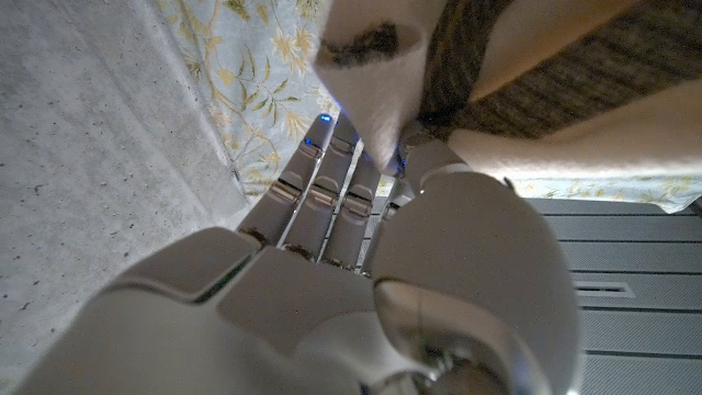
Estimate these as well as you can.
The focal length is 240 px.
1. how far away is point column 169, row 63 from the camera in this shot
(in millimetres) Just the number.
612
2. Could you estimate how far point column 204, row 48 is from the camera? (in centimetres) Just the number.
59.5
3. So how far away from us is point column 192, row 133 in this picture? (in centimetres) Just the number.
69.7
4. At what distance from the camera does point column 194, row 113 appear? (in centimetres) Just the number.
70.3
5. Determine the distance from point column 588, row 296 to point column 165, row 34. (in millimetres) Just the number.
2040
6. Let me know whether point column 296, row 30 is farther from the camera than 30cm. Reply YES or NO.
YES
